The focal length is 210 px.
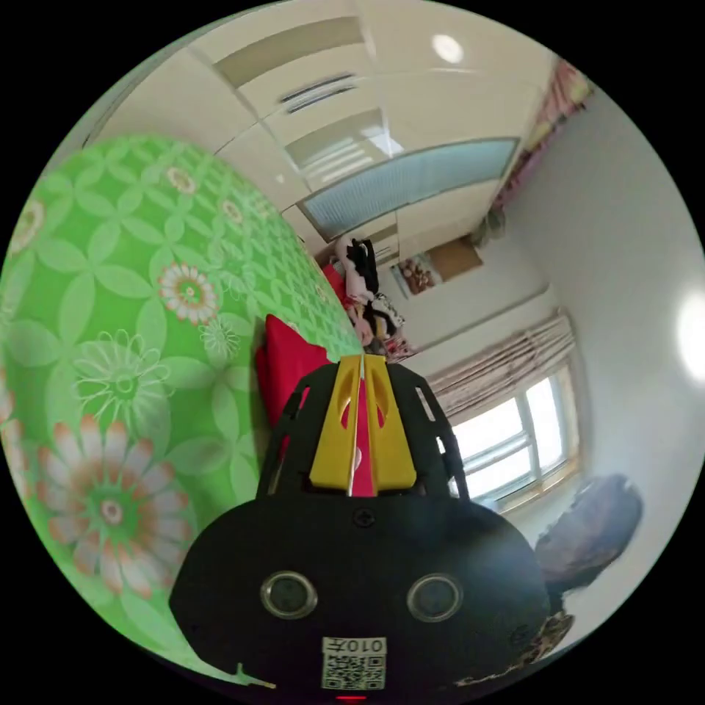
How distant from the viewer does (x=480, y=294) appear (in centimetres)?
262.5

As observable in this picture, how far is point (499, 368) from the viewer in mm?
2264

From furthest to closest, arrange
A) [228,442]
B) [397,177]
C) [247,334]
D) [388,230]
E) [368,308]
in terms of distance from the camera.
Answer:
[368,308] → [388,230] → [397,177] → [247,334] → [228,442]

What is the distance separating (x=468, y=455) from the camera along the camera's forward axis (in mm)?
3118

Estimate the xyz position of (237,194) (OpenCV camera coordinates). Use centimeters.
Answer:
(-35.2, -49.8, 43.8)

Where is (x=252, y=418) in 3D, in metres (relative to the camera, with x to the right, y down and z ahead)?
(-0.143, 0.081, 0.260)

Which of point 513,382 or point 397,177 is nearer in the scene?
point 397,177

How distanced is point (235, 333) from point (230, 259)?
0.560ft

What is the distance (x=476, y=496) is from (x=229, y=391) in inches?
176.46

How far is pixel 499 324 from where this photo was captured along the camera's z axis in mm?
2490

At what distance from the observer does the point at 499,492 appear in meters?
2.887

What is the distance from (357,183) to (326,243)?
61.3 cm

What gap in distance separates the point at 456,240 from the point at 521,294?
1.297 meters

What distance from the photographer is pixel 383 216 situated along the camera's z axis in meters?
1.482

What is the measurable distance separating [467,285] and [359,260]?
2011mm

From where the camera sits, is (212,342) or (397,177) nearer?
(212,342)

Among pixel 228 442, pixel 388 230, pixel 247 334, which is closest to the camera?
pixel 228 442

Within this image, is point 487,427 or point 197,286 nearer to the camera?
point 197,286

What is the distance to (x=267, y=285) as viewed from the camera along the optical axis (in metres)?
0.451

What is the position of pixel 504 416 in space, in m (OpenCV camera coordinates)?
(2.539, 0.961, 2.889)

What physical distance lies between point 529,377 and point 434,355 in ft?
4.798

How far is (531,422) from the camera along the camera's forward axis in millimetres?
2641

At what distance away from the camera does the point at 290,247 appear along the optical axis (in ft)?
2.411
